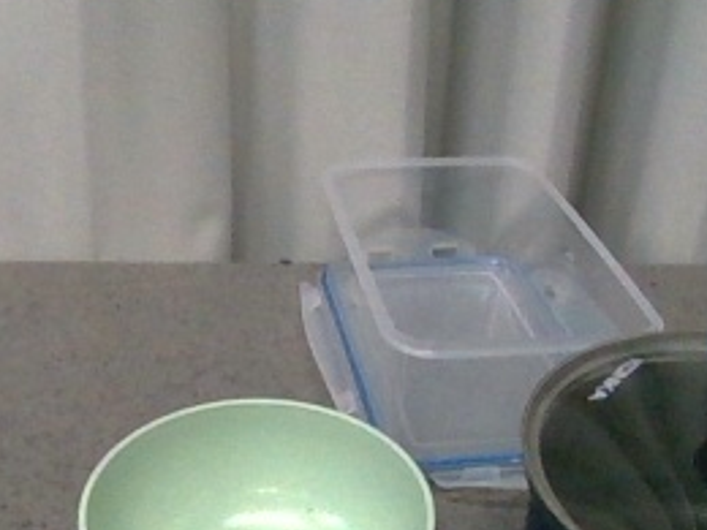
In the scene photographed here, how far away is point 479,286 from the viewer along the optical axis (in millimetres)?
657

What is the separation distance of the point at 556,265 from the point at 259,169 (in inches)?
7.66

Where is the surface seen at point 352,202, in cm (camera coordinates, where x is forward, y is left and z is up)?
(63.5, 0.2, 3.6)

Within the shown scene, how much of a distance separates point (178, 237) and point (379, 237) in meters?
0.13

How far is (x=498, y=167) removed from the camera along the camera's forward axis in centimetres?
63.3

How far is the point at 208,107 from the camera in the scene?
645mm

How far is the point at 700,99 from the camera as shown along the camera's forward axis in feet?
2.22

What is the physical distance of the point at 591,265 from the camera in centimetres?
55.6

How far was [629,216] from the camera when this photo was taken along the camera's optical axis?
72.6 cm

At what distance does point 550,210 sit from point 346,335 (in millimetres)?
132

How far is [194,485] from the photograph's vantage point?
0.45 meters

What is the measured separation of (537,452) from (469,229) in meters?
0.29

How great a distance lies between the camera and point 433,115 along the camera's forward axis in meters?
0.68

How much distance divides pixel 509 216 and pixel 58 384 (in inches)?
10.84

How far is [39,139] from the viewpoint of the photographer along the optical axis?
63.8 centimetres

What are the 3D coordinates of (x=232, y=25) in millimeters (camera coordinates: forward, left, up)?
(639, 72, 140)

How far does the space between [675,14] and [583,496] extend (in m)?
0.39

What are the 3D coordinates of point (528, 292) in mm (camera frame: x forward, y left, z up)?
(635, -99, -16)
